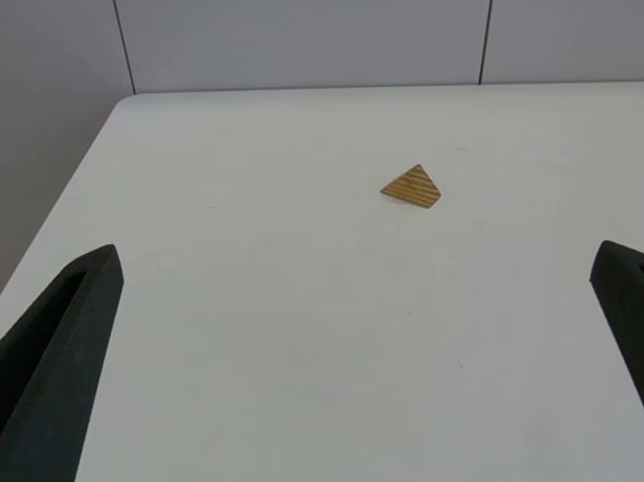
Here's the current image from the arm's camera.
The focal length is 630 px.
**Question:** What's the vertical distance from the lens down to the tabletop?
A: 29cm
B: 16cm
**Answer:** A

